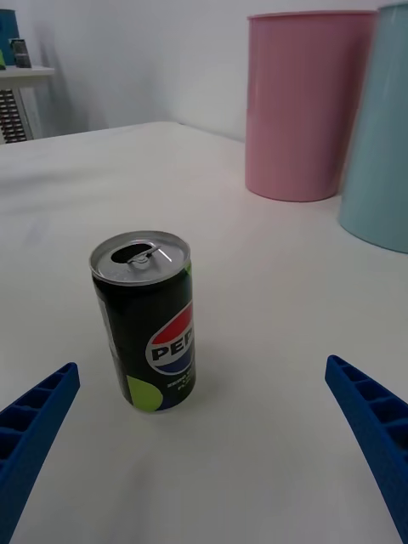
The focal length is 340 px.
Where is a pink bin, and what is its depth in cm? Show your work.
Position in the image: (303, 87)
Opposite edges: (247, 103), (356, 106)
Size in pixels = sqrt((356 - 247)^2 + (106 - 103)^2) = 109 px
Real size: about 14.1 cm
Depth = focal length * real size / size in pixels = 340 * 14.1 / 109 = 44.0 cm
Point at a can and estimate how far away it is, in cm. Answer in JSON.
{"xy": [144, 293], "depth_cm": 15.7}
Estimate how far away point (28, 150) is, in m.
0.774
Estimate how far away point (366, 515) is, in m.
0.164
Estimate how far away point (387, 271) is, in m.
0.341
